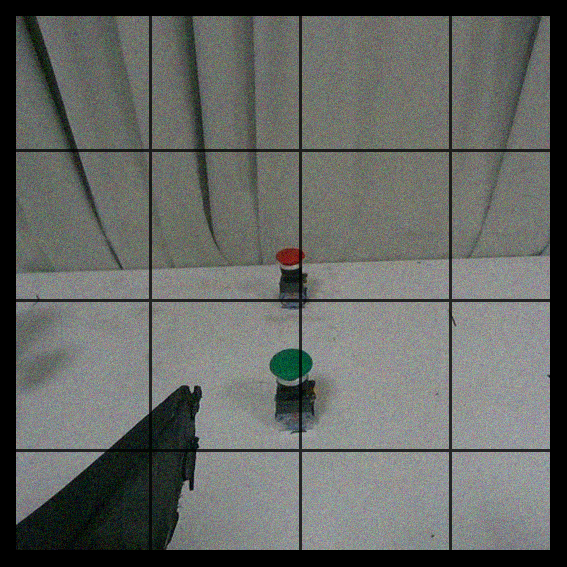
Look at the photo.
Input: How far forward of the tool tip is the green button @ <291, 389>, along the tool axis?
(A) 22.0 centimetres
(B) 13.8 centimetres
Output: A
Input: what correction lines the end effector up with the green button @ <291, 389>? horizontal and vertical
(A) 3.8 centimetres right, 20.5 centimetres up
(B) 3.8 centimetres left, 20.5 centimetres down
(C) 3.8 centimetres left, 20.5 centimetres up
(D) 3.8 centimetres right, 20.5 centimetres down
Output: B
